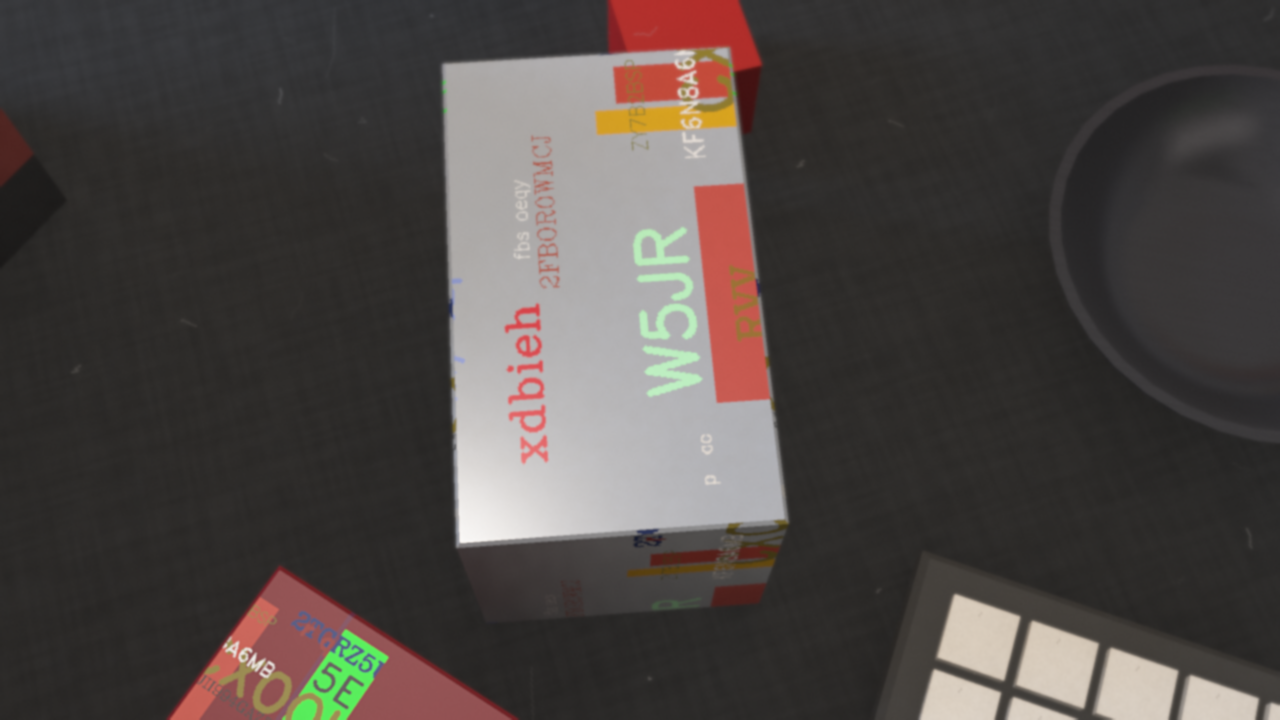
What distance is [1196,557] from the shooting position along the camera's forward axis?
1.194ft

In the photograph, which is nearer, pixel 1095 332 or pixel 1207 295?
pixel 1095 332

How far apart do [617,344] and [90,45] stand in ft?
0.698

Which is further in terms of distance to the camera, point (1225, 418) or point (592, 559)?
point (1225, 418)

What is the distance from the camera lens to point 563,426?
0.985 ft

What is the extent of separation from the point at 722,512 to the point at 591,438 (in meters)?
0.031

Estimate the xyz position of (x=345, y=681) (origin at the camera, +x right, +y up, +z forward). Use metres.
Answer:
(-0.053, -0.058, 0.257)

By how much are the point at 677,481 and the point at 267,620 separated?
0.086m

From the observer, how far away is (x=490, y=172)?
1.063 ft

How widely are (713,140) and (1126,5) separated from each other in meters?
0.175

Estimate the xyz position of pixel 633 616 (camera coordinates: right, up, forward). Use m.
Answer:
(-0.002, -0.064, 0.356)

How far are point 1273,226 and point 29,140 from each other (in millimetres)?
351

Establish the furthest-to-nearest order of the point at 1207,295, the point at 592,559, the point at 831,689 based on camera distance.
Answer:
the point at 1207,295 > the point at 831,689 > the point at 592,559

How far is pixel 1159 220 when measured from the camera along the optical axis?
0.397 m

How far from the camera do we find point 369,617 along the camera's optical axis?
356 mm

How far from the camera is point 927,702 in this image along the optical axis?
13.08 inches

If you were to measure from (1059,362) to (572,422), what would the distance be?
0.501 ft

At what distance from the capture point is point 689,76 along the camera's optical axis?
33.5 cm

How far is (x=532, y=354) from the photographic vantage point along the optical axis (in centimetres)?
30.7

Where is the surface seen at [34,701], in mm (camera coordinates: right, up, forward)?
(-147, -83, 347)

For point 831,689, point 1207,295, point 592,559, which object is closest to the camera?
point 592,559

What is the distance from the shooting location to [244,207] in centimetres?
40.0

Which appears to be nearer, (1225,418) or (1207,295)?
(1225,418)
